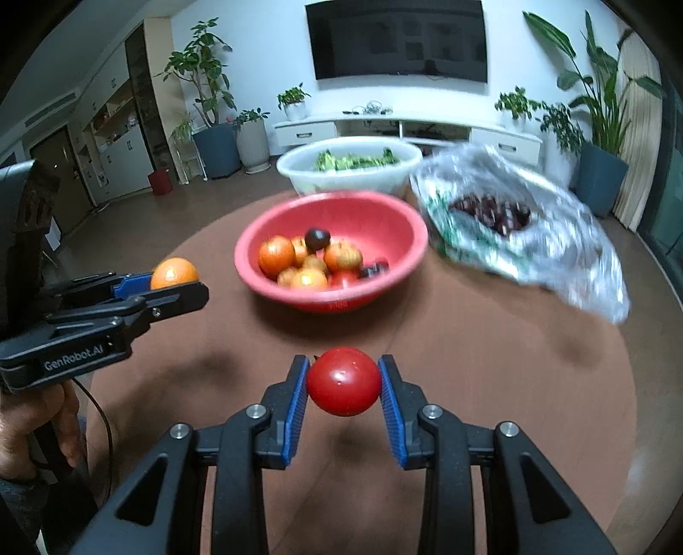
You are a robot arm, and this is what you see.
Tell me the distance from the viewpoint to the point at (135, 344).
about 0.25m
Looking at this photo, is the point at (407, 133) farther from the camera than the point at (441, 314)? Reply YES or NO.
YES
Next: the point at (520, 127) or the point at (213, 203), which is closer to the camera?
the point at (520, 127)
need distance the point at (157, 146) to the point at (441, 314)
about 3.48m
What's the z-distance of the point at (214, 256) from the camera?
about 0.36m
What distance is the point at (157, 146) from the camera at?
about 2.14m
